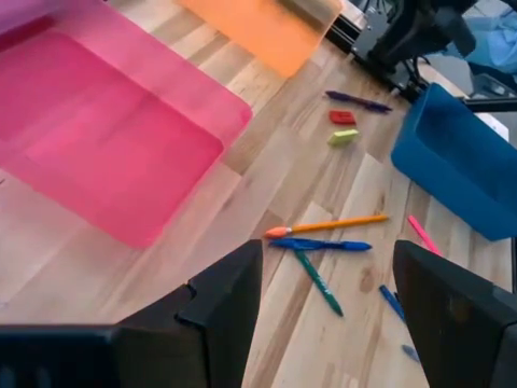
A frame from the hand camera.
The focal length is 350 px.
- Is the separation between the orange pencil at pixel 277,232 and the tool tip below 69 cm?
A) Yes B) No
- A
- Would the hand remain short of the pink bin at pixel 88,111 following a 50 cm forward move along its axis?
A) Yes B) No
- B
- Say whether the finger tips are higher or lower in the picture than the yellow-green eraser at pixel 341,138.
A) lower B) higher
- A
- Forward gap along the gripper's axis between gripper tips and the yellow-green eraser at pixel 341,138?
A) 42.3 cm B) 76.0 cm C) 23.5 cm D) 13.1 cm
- A
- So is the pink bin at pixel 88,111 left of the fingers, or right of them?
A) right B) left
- B
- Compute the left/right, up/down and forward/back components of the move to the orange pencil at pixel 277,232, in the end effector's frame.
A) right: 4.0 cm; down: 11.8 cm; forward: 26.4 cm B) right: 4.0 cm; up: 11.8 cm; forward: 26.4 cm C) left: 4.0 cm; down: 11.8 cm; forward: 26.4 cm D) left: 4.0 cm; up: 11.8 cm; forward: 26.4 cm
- C
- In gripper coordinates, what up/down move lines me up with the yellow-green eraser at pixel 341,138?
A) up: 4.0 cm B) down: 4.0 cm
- B
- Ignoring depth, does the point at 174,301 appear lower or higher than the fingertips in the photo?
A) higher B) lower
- B
